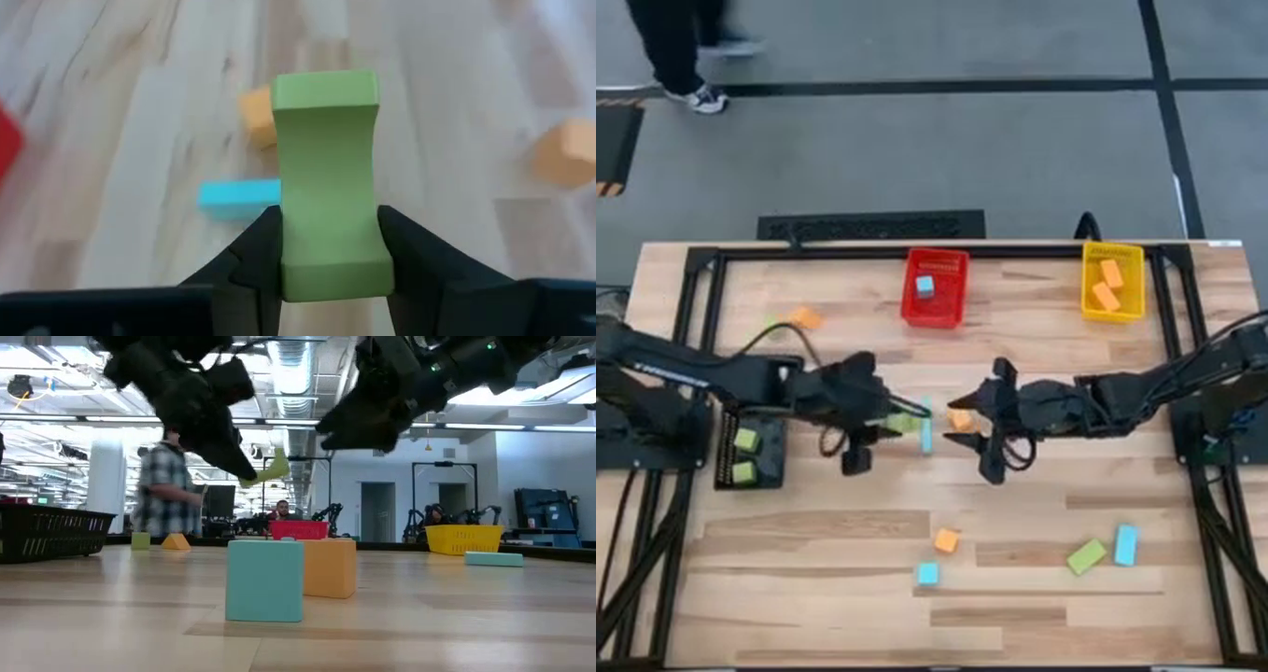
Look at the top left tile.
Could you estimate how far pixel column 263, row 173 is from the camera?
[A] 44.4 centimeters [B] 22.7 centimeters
B
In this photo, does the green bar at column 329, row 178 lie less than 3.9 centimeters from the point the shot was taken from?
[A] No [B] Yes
A
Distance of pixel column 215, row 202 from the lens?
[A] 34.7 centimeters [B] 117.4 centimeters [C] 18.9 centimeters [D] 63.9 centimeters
C
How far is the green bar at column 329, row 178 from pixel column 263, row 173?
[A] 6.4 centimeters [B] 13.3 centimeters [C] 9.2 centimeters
B
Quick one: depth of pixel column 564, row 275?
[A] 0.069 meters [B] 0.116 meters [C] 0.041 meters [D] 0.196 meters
D
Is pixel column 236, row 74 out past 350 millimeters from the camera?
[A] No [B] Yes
A
